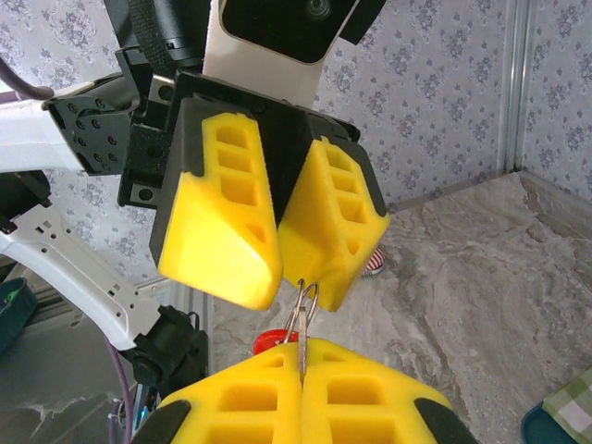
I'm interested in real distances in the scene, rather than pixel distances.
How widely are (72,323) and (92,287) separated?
1.361 feet

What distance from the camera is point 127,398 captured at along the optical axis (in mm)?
491

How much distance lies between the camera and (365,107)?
2.347 feet

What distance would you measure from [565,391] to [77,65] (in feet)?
2.68

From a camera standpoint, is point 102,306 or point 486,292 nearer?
point 102,306

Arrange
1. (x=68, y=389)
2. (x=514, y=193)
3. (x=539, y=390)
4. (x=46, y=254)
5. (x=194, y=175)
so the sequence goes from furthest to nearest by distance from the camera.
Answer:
(x=514, y=193), (x=68, y=389), (x=539, y=390), (x=46, y=254), (x=194, y=175)

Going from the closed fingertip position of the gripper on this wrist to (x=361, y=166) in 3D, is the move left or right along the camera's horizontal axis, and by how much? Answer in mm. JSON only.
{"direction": "right", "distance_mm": 23}

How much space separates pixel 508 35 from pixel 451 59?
0.12 m

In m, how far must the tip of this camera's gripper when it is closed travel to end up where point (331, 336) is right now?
0.49

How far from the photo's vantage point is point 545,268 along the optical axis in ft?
1.85

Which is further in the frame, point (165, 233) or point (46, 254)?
point (46, 254)

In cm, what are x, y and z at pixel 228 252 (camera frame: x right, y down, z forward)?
(-1.8, 0.8, 9.3)

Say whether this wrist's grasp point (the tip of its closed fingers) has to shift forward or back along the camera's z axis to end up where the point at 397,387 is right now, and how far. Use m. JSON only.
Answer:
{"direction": "back", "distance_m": 0.026}

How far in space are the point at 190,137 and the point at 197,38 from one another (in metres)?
0.11

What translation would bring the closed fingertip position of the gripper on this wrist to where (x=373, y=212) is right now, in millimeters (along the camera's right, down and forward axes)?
(24, -39, 27)

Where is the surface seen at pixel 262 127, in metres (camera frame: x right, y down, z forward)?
(-0.014, -0.039, 0.147)

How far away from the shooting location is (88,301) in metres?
0.42

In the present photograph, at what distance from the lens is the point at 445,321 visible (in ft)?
1.75

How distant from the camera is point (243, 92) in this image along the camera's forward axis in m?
0.14

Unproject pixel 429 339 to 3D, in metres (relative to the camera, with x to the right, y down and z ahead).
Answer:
(0.190, 0.167, 0.515)

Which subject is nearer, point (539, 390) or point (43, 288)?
point (539, 390)

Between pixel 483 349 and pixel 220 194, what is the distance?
0.51 metres

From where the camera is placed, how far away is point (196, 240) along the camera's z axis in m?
0.10

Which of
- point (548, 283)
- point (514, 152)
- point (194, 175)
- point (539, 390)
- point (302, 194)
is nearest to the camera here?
point (194, 175)

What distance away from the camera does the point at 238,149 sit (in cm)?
11.0

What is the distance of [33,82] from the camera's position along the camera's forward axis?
586 millimetres

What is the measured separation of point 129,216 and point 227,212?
715 millimetres
